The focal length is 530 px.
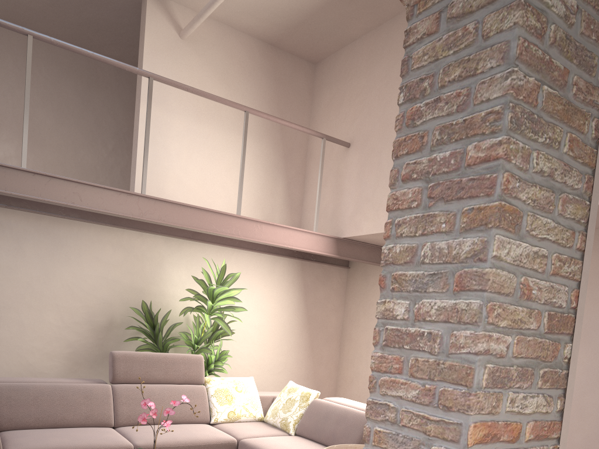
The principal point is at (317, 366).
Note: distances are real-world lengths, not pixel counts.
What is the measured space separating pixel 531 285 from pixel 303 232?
4.13 meters

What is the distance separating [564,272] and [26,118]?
3.96m

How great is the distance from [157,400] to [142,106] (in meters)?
2.88

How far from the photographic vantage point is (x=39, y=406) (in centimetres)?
376

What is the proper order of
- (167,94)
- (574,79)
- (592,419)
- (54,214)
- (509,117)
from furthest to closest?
(167,94), (54,214), (592,419), (574,79), (509,117)

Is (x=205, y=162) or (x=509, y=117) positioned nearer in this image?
(x=509, y=117)

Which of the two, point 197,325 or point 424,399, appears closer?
point 424,399

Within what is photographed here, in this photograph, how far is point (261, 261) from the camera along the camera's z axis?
19.2ft

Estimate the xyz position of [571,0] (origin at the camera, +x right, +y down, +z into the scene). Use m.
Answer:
(0.64, -0.92, 1.34)

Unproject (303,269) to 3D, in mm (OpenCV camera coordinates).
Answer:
(-165, -1123, 6182)

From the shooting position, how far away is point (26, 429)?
370 cm

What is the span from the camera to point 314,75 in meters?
6.07

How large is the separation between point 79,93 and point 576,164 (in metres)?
6.51

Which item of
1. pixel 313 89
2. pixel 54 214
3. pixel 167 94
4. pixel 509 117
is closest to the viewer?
pixel 509 117

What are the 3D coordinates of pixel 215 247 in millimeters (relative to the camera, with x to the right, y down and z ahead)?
(-1062, -1242, 5525)

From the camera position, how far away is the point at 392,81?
5004 millimetres

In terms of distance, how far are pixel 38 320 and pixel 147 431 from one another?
1647mm

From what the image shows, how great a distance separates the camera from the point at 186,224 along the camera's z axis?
4600 millimetres

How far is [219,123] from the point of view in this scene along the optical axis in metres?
5.50

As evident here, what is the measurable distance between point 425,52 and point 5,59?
6216 millimetres

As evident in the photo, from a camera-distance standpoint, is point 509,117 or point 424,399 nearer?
point 509,117

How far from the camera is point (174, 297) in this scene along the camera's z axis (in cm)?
534

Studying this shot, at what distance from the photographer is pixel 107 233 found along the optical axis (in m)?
4.90
